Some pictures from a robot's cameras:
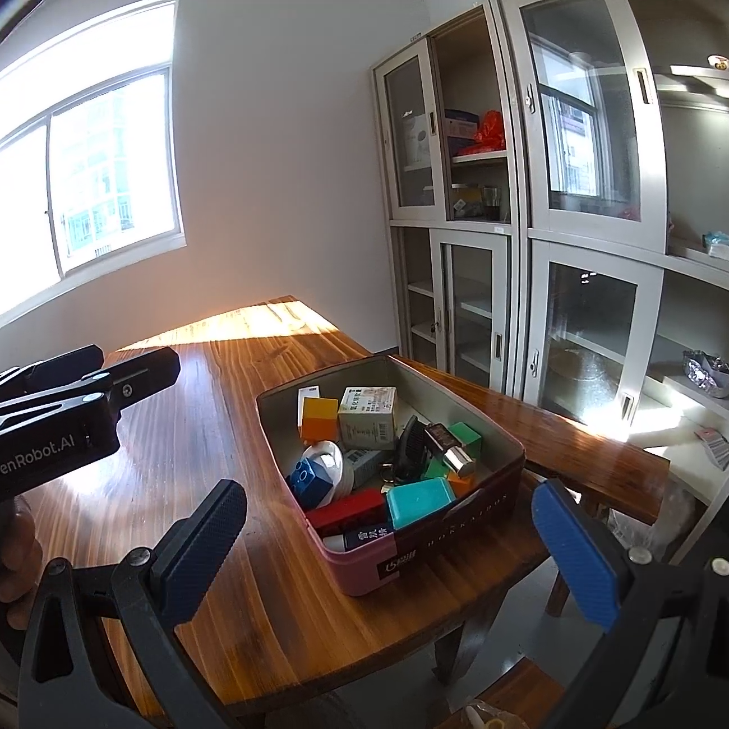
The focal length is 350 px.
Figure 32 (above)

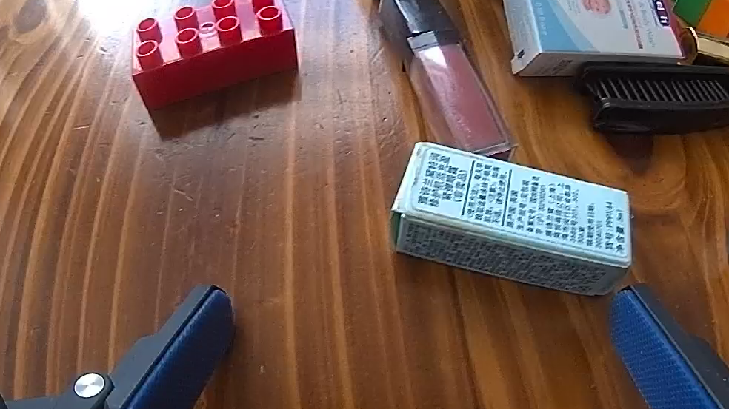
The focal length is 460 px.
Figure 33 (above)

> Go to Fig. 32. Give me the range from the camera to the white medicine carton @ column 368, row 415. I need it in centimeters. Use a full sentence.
The distance from the camera to the white medicine carton @ column 368, row 415 comes out to 30.0 centimetres.
